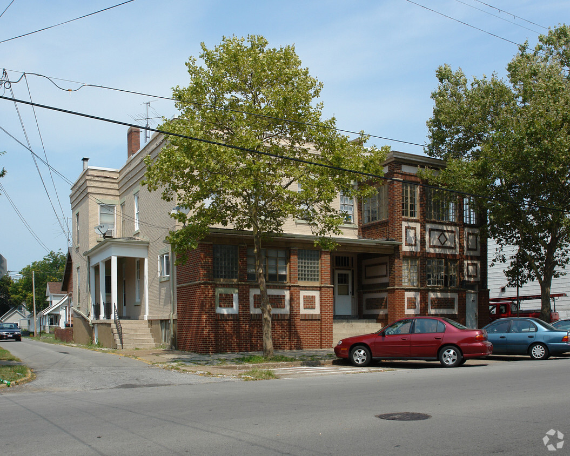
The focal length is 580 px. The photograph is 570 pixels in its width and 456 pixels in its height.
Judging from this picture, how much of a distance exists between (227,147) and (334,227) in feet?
15.7

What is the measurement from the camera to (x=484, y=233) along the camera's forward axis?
2645 centimetres

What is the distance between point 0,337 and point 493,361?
117 feet

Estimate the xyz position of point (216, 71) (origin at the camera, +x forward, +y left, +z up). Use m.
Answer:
(17.12, 2.04, 4.66)

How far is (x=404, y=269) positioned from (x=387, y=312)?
2.04 meters

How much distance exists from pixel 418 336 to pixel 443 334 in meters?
0.71

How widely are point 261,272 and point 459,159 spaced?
12446mm

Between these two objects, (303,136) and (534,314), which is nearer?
(303,136)

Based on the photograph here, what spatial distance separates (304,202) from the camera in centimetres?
1784

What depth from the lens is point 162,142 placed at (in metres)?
24.0

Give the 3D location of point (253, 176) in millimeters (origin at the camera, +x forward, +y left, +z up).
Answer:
(16625, 906, 1475)

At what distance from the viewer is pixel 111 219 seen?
103ft

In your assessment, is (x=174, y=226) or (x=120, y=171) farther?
(x=120, y=171)

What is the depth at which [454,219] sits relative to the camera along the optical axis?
89.6 feet

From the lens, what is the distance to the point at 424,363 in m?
17.9

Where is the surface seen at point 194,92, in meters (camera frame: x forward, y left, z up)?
(17.45, 2.74, 4.12)

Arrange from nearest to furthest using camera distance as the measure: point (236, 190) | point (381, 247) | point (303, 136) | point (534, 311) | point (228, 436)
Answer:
point (228, 436) < point (236, 190) < point (303, 136) < point (381, 247) < point (534, 311)

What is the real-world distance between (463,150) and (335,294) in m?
9.24

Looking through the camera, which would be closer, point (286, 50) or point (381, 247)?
point (286, 50)

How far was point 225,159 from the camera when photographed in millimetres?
16109

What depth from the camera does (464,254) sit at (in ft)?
89.4

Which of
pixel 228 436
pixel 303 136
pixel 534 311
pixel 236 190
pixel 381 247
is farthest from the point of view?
pixel 534 311

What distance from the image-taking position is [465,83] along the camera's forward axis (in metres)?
27.4
